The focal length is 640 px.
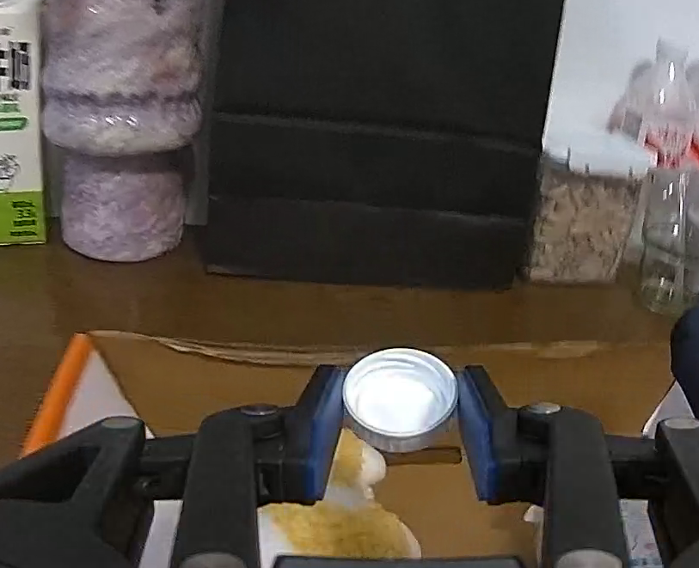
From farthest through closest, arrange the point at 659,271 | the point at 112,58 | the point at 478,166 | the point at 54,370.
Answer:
the point at 659,271 > the point at 478,166 > the point at 112,58 > the point at 54,370

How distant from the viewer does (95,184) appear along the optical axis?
0.478 meters

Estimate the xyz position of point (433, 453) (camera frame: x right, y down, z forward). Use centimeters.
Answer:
(4.4, 9.1, 33.6)

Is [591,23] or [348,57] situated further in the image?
[591,23]

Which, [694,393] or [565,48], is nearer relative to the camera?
[694,393]

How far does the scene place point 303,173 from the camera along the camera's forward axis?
482mm

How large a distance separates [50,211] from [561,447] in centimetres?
54.8

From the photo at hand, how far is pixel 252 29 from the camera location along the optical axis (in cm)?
43.6

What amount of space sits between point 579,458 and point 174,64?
0.439 metres

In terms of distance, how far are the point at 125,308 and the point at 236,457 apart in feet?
1.278

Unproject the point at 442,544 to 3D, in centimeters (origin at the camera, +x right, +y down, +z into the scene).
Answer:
(4.2, 12.4, 28.4)

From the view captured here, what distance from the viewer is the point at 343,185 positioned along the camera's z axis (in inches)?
19.21

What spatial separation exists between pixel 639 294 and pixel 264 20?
39.7 cm

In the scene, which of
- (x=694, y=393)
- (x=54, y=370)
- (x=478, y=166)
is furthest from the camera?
(x=478, y=166)

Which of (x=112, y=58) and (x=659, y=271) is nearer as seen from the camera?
(x=112, y=58)

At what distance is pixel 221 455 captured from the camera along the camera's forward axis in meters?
0.090

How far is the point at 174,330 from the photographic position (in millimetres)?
435

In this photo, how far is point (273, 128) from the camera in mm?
467

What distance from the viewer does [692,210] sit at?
1.763 feet

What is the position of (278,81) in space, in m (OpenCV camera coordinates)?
(-0.054, -0.147, 0.453)

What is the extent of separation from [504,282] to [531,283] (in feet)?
0.114

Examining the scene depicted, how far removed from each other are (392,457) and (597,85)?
439 millimetres

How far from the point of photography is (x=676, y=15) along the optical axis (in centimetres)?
54.6
